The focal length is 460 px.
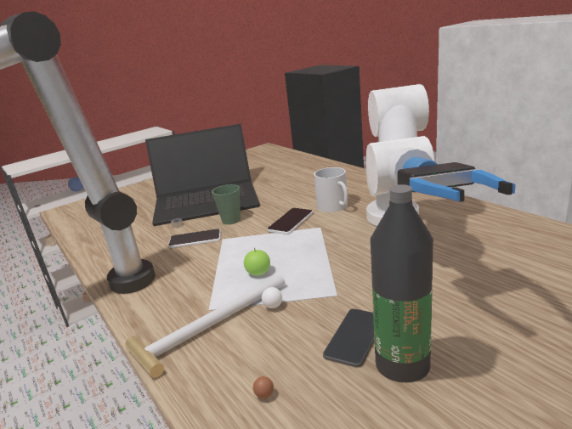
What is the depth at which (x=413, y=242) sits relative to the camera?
63.4cm

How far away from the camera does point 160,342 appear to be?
843 mm

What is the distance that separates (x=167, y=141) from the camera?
1.61 m

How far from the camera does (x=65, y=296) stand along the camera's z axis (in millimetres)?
2338

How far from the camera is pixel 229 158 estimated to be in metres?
1.64

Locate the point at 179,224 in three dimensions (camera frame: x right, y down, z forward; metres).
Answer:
(-0.319, 0.030, 1.379)

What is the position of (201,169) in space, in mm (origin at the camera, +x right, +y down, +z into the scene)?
(-296, -159, 1625)

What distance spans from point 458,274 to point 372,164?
0.30 m

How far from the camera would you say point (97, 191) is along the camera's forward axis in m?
0.98

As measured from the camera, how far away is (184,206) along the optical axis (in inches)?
58.94

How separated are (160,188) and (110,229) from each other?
0.60 metres

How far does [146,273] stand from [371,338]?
55.3 cm

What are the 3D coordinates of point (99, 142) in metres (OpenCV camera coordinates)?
(-0.865, -0.336, 2.135)

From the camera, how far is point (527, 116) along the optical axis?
6.741 ft

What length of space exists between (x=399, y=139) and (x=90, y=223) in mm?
1037

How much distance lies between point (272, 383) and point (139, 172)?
5.729 ft

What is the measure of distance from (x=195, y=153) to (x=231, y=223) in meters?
0.39

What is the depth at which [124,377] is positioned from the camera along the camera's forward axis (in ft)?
5.69
